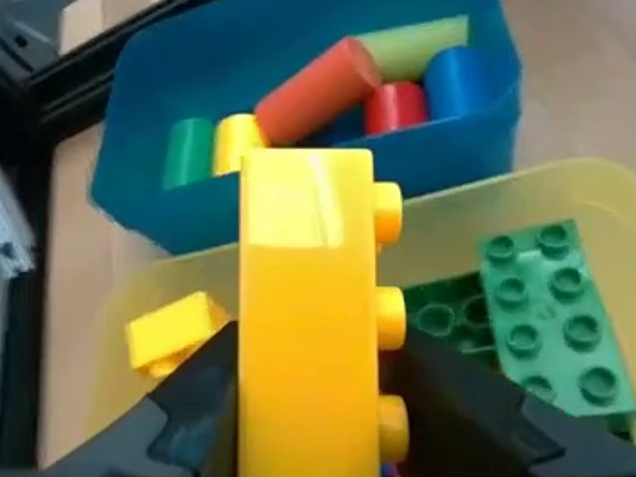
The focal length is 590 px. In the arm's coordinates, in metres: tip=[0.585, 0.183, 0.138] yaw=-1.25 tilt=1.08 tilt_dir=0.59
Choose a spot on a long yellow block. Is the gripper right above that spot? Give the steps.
Long yellow block: at (303, 269)
Spot straight below the gripper: (317, 350)
Error right in the picture: about 0.009 m, after correcting for the viewing angle (in raw pixels, the point is left of the landing spot)
Error up in the picture: about -0.003 m
Picture right, in the arm's axes = (cos(yaw), sin(yaw)) = (cos(-1.25), sin(-1.25)) = (0.315, -0.949)
Picture up, in the arm's axes = (-sin(yaw), cos(yaw)) = (0.949, 0.315)
Move = error right * picture right + error up * picture up = 0.009 * (0.315, -0.949) + (-0.003) * (0.949, 0.315) = (0.000, -0.009) m
Goal = tip + move = (0.585, 0.183) + (0.000, -0.009) = (0.585, 0.174) m
Length of the move = sqrt(0.000^2 + (-0.009)^2) = 0.009 m
Lined up (within 0.02 m)? 0.009 < 0.02, so yes
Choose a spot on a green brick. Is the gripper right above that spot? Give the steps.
Green brick: at (551, 316)
Spot straight below the gripper: (317, 350)
Error right in the picture: about 0.044 m
Error up in the picture: about 0.041 m
Picture right, in the arm's axes = (cos(yaw), sin(yaw)) = (cos(-1.25), sin(-1.25)) = (0.315, -0.949)
Picture up, in the arm's axes = (-sin(yaw), cos(yaw)) = (0.949, 0.315)
Move = error right * picture right + error up * picture up = 0.044 * (0.315, -0.949) + 0.041 * (0.949, 0.315) = (0.053, -0.029) m
Goal = tip + move = (0.585, 0.183) + (0.053, -0.029) = (0.638, 0.154) m
Length of the move = sqrt(0.053^2 + (-0.029)^2) = 0.060 m
Lined up (within 0.02 m)? 0.060 >= 0.02, so no
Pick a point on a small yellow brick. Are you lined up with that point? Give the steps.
Small yellow brick: at (169, 327)
Spot straight below the gripper: (317, 350)
Error right in the picture: about -0.076 m
Error up in the picture: about 0.054 m
Picture right, in the arm's axes = (cos(yaw), sin(yaw)) = (cos(-1.25), sin(-1.25)) = (0.315, -0.949)
Picture up, in the arm's axes = (-sin(yaw), cos(yaw)) = (0.949, 0.315)
Move = error right * picture right + error up * picture up = -0.076 * (0.315, -0.949) + 0.054 * (0.949, 0.315) = (0.027, 0.089) m
Goal = tip + move = (0.585, 0.183) + (0.027, 0.089) = (0.612, 0.272) m
Length of the move = sqrt(0.027^2 + 0.089^2) = 0.093 m
Lined up (within 0.02 m)? 0.093 >= 0.02, so no
